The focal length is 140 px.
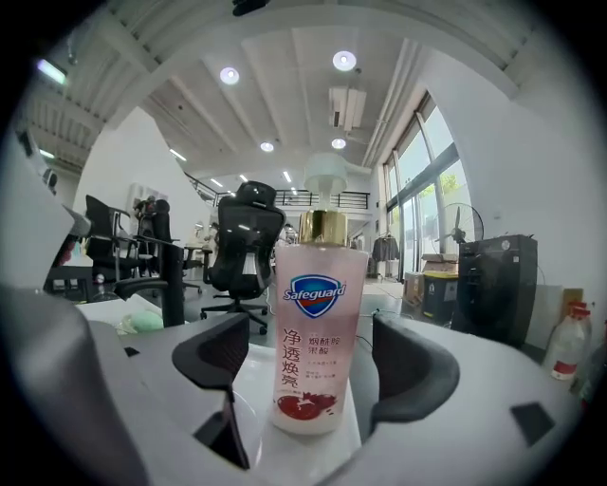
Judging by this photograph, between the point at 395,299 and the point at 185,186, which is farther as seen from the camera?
the point at 185,186

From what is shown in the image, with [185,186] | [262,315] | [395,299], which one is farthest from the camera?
[185,186]

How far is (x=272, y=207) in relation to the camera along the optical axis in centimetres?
110.0

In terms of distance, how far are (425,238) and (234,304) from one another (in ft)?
13.410

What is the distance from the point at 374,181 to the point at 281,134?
4629 millimetres

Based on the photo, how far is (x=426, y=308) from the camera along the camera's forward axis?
1.477 meters

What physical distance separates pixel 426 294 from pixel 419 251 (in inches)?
86.41

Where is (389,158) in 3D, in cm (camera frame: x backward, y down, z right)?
(-484.3, -357.1, 334.6)

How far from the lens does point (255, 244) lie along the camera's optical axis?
106.2 centimetres

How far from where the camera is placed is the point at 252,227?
1030mm

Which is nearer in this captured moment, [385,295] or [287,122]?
[385,295]

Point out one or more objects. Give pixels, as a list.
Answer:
- upright Safeguard bottle [317, 332]

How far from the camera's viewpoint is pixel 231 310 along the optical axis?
3.635 feet

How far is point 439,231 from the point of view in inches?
95.74

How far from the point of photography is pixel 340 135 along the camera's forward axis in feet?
16.532

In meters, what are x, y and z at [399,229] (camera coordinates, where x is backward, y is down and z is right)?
(-4.152, -0.564, 2.989)

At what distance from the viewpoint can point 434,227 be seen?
2622 mm

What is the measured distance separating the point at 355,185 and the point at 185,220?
706.8cm
